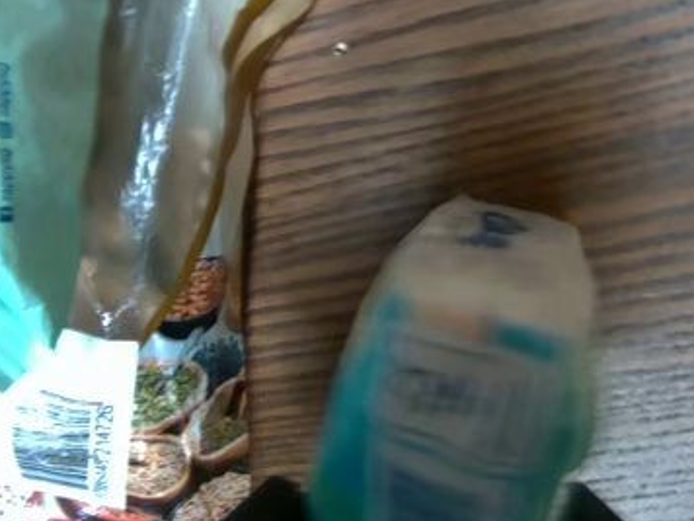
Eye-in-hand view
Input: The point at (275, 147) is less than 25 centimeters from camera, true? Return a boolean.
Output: True
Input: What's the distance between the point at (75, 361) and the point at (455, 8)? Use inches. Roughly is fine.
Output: 3 inches
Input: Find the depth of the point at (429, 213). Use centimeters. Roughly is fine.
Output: 11 centimeters
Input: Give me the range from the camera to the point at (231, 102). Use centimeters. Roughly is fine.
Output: 10 centimeters
